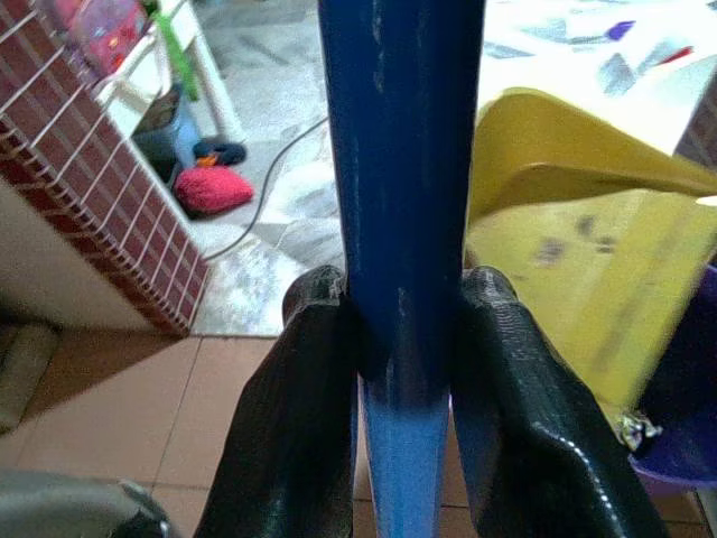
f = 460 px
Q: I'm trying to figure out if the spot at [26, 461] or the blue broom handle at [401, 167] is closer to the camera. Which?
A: blue broom handle at [401, 167]
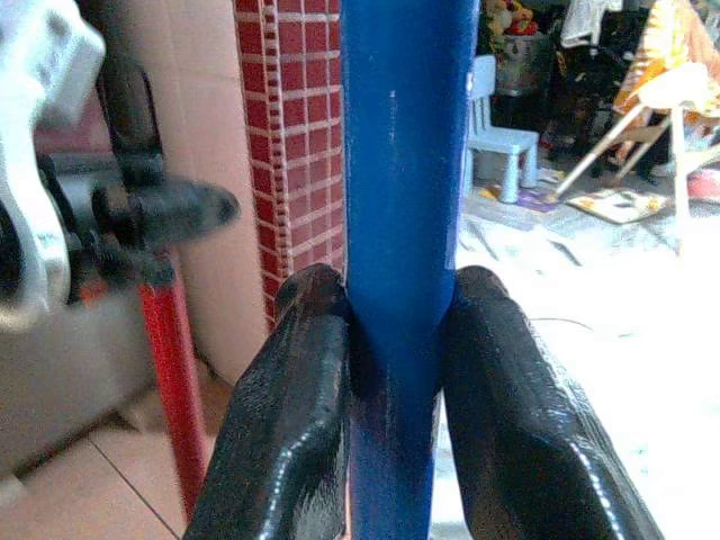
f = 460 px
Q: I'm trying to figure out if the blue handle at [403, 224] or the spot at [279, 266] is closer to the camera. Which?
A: blue handle at [403, 224]
